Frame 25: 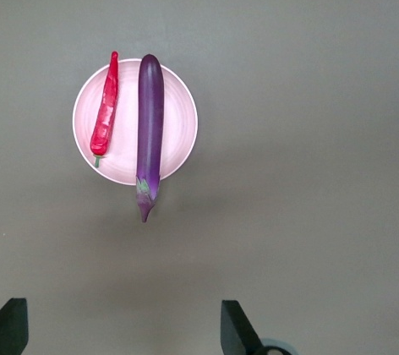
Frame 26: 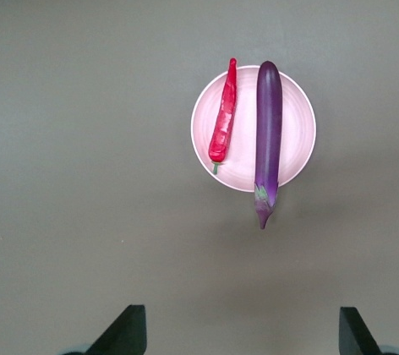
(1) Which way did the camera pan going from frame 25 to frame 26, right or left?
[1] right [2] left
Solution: 2
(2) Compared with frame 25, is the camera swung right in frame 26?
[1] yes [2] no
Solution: 2
